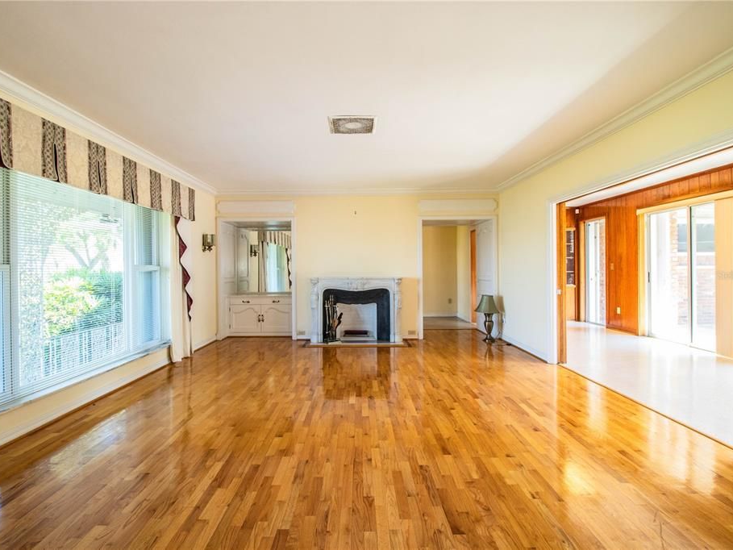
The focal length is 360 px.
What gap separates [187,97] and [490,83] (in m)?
2.27

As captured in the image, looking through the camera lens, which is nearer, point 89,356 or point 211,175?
point 89,356

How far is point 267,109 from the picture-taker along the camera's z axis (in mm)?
2906

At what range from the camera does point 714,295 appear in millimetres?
5176

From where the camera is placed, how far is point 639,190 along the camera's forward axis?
6.56 meters

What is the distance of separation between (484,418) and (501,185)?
419 cm

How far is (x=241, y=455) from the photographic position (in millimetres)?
2281

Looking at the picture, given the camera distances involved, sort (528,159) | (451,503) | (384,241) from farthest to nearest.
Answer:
(384,241), (528,159), (451,503)

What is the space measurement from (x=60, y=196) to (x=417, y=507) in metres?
3.58

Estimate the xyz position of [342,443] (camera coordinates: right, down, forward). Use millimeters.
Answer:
(-173, 1163, 2446)

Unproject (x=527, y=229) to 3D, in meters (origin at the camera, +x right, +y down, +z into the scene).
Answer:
(2.28, -0.65, 5.18)

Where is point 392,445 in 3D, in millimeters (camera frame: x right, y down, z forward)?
(169, 1161, 2437)

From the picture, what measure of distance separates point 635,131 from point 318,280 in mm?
4313

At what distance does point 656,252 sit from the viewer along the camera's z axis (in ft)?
21.1

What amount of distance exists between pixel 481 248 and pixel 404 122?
13.2 feet

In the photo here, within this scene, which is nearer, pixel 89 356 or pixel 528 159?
pixel 89 356

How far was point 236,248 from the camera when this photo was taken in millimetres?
6629

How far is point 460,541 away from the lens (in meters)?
1.58

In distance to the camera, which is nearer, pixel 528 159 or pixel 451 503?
pixel 451 503

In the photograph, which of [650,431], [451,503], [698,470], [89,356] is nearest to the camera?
[451,503]

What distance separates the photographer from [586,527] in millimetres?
1692

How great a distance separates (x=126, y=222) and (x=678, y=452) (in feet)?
17.0

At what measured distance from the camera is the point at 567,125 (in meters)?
3.44
